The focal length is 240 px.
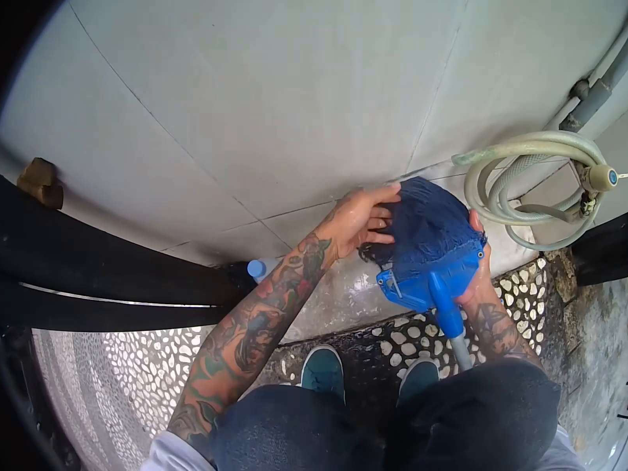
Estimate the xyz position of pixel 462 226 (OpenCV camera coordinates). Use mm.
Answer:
(209, -13, 296)

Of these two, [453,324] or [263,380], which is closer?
[453,324]

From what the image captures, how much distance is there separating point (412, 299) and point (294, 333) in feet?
1.244

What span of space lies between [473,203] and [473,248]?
0.141m

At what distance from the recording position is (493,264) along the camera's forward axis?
1.832 ft

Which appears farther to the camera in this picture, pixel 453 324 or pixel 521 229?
pixel 521 229

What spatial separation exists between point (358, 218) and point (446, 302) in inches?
7.48

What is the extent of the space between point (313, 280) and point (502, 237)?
0.626 meters

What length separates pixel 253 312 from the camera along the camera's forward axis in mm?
271

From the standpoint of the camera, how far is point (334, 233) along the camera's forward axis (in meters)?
0.302

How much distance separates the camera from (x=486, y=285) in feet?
0.988

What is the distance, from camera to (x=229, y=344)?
0.823 ft

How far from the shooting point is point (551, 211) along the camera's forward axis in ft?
0.948

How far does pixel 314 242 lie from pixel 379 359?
16.04 inches

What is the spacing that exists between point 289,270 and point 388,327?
1.256 ft

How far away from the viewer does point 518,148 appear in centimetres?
18.6

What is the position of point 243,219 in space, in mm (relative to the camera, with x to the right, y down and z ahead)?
(-125, -28, 415)

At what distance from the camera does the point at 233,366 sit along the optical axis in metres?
0.245

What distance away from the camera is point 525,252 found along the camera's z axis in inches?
21.29

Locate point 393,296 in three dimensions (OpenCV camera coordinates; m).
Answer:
(0.123, 0.097, 0.358)
